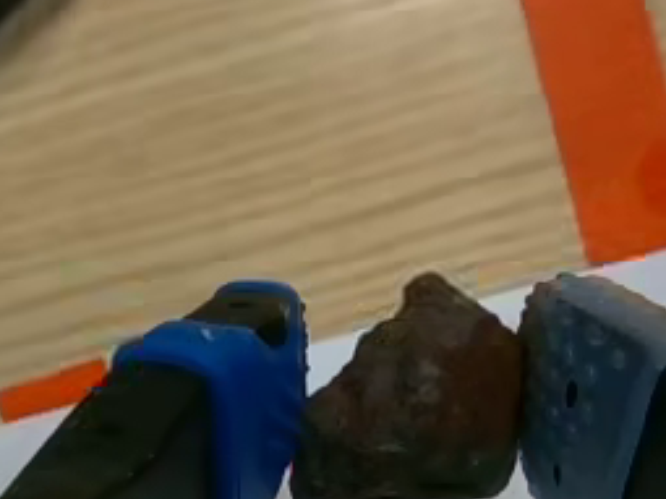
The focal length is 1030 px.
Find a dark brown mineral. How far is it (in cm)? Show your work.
Pixel: (419, 419)
Edge pixels: (333, 382), (517, 422)
Size in pixels = √((517 − 333)² + (422 − 382)²) = 188 px
Actual size ≈ 2.5 cm
Depth = focal length × actual size / size in pixels = 1030 × 2.5 / 188 = 13.7 cm
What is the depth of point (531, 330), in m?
0.138
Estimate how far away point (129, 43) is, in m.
0.171
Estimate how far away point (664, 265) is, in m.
0.170
